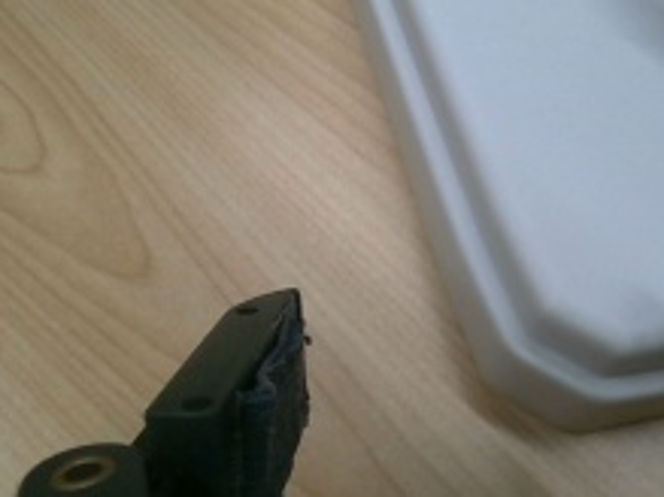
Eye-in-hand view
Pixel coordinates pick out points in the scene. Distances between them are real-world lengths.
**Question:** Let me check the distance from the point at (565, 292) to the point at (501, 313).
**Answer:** 13 mm.

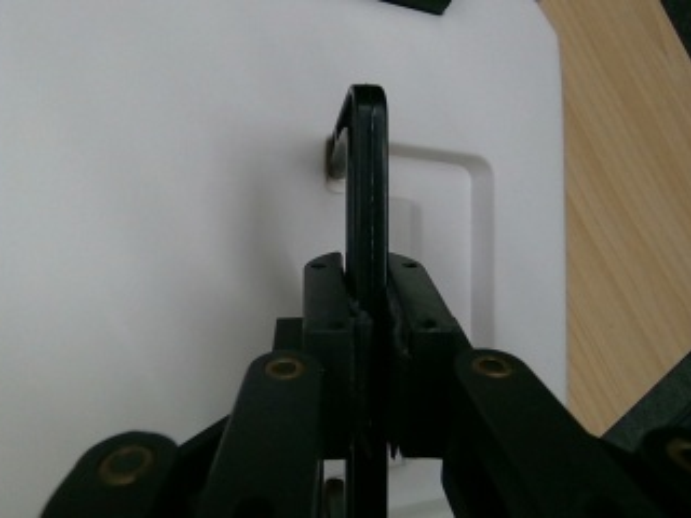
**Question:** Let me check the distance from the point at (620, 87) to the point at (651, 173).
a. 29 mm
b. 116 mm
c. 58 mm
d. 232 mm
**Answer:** c. 58 mm

